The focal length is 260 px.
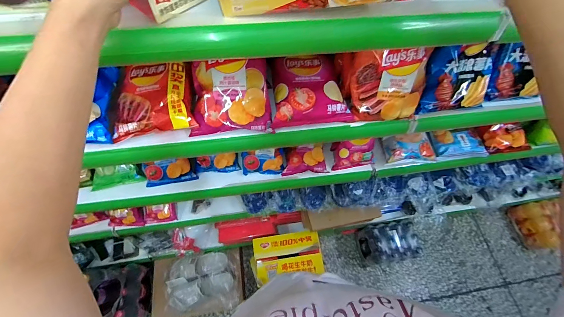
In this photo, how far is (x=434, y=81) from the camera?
0.554m

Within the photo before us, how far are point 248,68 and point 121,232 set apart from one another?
34.54 inches

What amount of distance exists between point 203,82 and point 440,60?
1.576ft

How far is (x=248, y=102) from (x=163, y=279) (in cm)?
113.5

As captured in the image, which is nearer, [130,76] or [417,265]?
[130,76]

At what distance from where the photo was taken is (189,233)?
1199 mm

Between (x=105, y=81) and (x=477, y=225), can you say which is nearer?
(x=105, y=81)

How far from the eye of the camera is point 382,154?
0.838 metres

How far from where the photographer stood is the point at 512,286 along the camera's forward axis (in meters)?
1.509

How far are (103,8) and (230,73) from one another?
10.39 inches

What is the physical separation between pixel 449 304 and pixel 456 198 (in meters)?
0.587

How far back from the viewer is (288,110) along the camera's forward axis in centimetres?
50.5

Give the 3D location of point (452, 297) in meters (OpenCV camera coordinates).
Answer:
(0.952, 0.773, 1.446)

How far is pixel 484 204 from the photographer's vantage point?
1.542 m

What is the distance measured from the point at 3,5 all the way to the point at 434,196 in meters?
1.291

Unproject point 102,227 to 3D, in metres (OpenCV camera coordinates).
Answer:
(-0.668, 0.258, 0.966)

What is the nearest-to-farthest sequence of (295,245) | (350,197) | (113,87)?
(113,87) < (350,197) < (295,245)

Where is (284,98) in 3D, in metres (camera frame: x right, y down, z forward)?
(0.006, -0.118, 0.512)

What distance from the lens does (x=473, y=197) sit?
60.96 inches

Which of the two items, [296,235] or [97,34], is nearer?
[97,34]

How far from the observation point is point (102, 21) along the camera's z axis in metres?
0.230

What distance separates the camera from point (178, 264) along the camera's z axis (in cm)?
123.1

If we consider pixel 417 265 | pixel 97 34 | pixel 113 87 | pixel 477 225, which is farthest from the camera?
pixel 477 225
